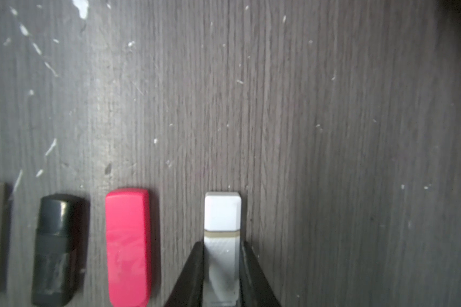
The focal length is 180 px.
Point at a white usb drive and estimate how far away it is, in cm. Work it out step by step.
Location: (221, 221)
Edges: (204, 249), (239, 250)
Apparent size = √((239 - 204)² + (250 - 249)²) = 35 px
True size ≈ 1.7 cm
Depth = focal length × true size / apparent size = 180 × 1.7 / 35 = 8.7 cm
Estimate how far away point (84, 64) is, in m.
0.087
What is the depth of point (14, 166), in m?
0.088
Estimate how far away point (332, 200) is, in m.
0.100
